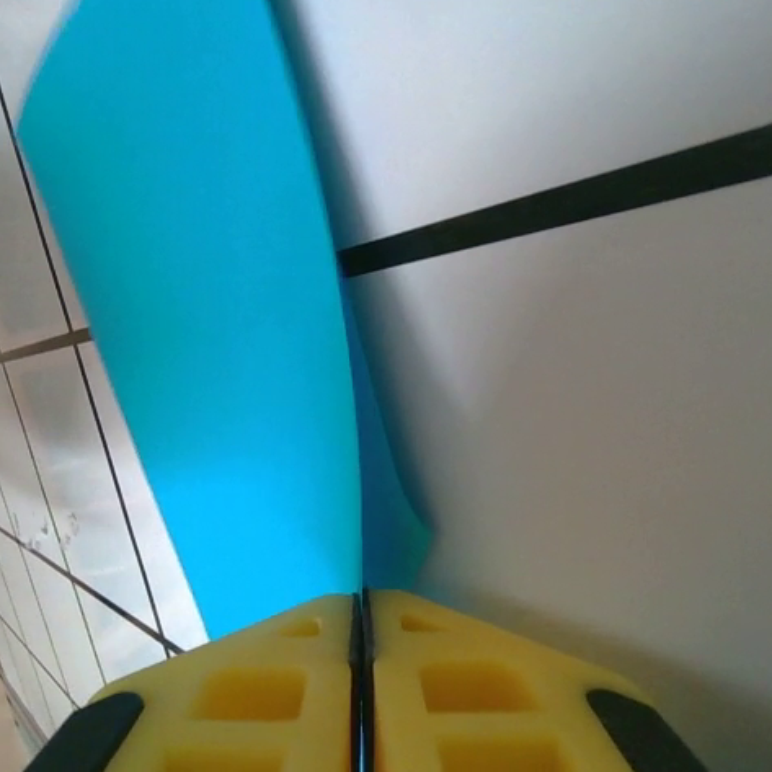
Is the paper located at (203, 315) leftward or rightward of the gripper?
left
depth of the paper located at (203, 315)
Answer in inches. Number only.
4.8
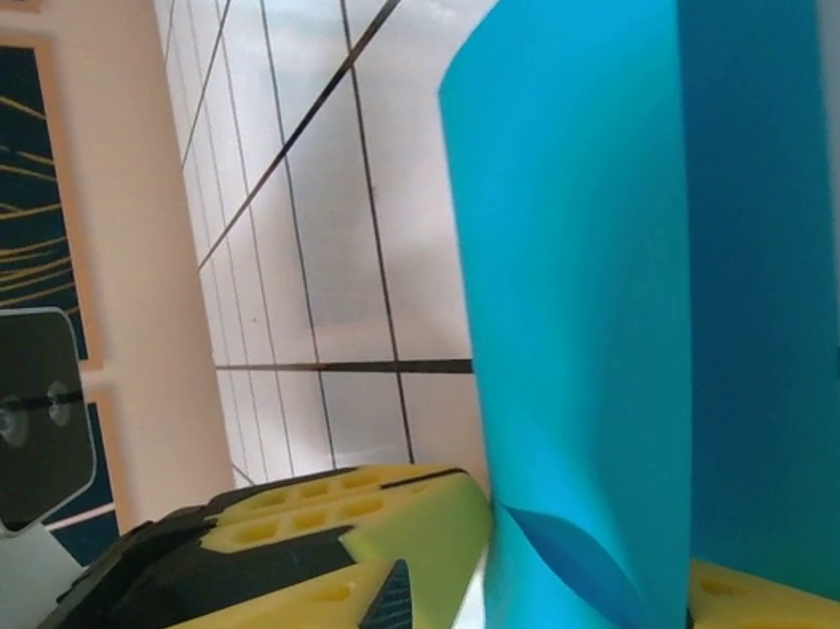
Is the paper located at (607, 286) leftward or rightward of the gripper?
right
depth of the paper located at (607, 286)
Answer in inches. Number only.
4.3
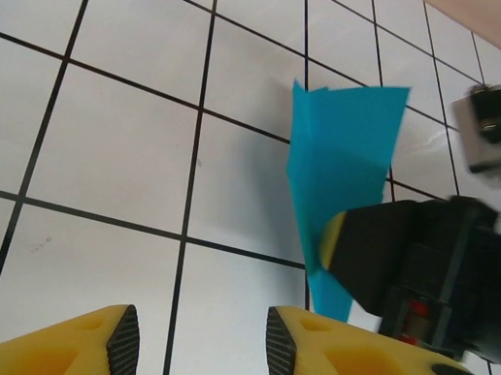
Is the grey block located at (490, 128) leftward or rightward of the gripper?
right
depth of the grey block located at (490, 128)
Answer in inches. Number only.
6.8
